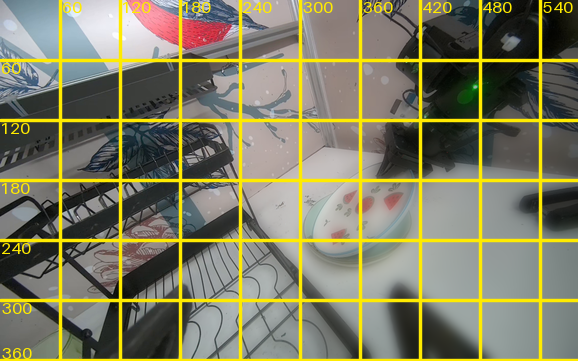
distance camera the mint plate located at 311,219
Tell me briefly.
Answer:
The camera is 0.447 metres from the mint plate located at 311,219.
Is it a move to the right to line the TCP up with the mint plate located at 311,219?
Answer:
yes
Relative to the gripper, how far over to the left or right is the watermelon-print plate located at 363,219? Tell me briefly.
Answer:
For the watermelon-print plate located at 363,219: 0.140 metres to the right.
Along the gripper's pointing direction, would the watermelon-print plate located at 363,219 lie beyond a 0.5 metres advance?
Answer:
no
